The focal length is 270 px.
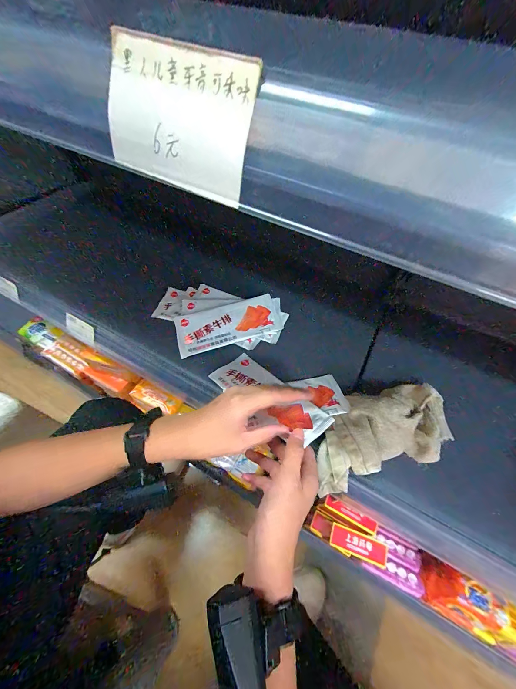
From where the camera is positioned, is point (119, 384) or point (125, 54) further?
point (119, 384)

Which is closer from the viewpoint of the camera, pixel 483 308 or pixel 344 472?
pixel 344 472

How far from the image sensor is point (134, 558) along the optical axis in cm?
65.6

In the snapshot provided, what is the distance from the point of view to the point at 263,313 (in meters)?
0.463

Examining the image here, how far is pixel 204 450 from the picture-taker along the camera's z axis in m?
0.289

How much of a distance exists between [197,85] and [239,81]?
0.020 m

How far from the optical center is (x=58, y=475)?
11.31 inches

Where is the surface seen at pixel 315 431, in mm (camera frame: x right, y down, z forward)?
(75, 113, 347)

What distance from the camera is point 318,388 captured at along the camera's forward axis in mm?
410

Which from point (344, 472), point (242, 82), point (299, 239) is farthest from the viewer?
point (299, 239)

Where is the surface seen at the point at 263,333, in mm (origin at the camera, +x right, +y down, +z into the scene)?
(9, -18, 452)

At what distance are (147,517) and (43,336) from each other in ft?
1.806

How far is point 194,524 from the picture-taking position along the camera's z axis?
28.14 inches

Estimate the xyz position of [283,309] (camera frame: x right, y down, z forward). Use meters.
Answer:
(0.049, -0.068, 0.509)

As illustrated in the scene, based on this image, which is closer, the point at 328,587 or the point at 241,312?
the point at 241,312

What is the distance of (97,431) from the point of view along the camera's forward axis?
322 millimetres

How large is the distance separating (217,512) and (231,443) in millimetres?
577

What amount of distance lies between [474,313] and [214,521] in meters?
0.775

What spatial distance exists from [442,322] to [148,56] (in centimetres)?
51.9

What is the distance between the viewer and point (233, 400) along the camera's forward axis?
0.286 meters

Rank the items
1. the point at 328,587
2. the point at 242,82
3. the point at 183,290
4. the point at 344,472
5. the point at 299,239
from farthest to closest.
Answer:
the point at 328,587 > the point at 183,290 > the point at 299,239 > the point at 344,472 > the point at 242,82

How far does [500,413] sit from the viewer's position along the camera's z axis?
424mm

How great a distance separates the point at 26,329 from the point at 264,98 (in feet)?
2.836
